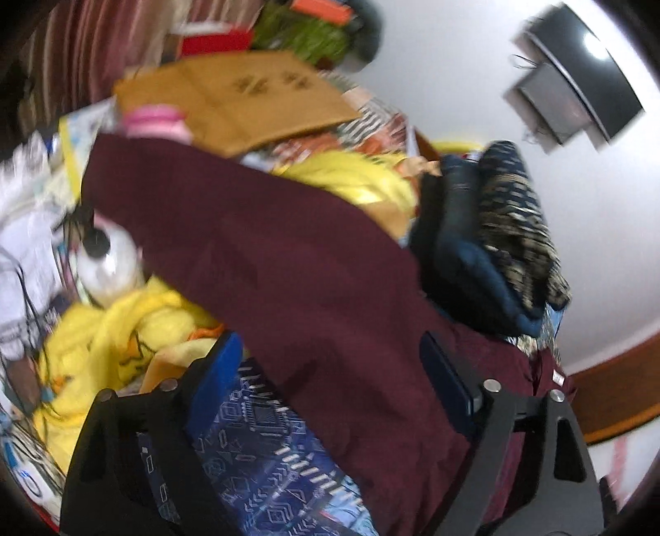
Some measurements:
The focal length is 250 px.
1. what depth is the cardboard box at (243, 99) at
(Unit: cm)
The depth is 37.2 centimeters.
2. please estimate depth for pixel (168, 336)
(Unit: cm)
About 15.9 centimeters from the camera.
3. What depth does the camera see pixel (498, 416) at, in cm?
Its depth is about 5.1 centimeters.
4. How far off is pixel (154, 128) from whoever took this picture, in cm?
Its depth is about 21.6 centimeters.
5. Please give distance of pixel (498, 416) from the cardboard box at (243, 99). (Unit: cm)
I'd say 52.0 centimeters.
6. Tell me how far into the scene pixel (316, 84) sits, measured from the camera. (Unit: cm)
Roughly 51.4 centimeters from the viewpoint.
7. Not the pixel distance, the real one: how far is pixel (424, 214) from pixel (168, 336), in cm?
It comes to 36.7 centimeters.
